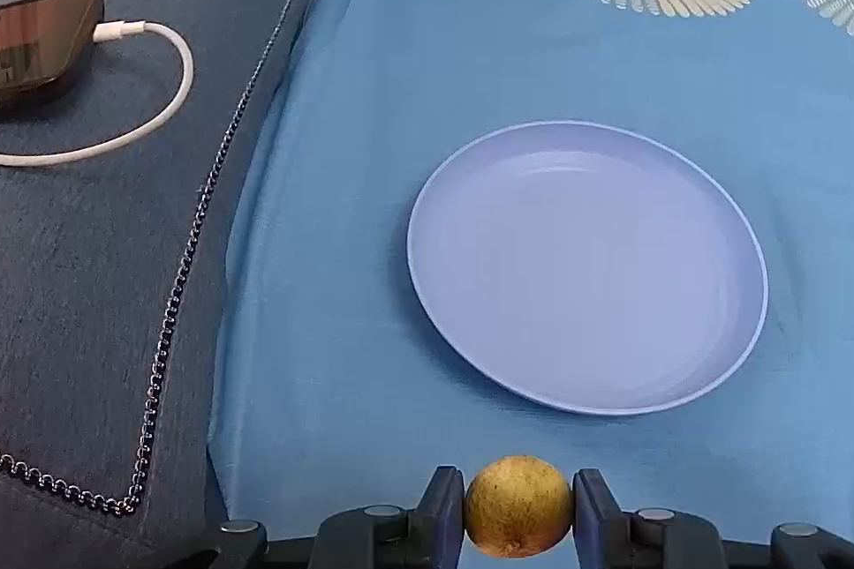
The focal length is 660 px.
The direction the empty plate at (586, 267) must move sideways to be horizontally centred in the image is left.
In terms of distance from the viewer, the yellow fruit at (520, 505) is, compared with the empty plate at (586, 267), closer.
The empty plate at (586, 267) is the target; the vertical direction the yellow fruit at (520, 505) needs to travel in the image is up.
